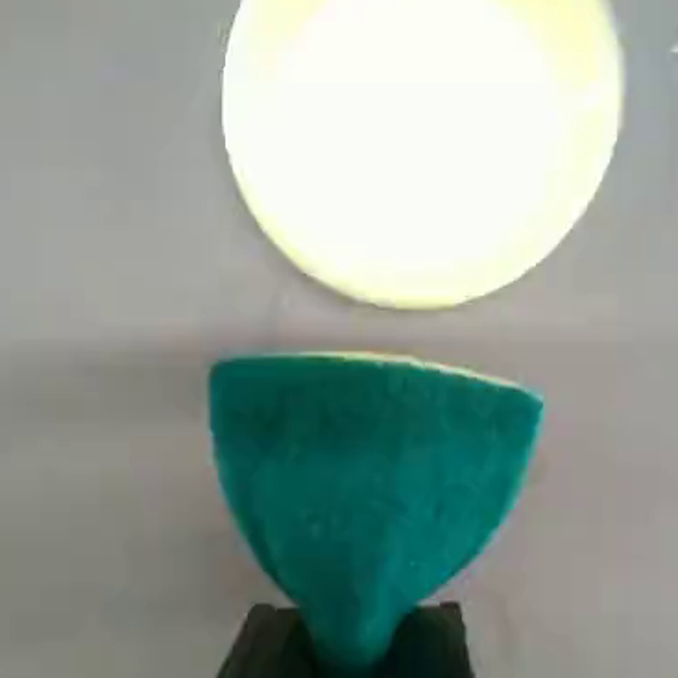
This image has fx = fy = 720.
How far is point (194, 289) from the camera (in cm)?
27.2
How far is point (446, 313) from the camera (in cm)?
28.0
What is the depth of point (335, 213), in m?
0.26
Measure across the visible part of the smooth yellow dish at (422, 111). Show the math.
Real size ≈ 12.2 cm
Opposite edges: (226, 135), (616, 135)
Apparent size = 616 − 226 = 390 px
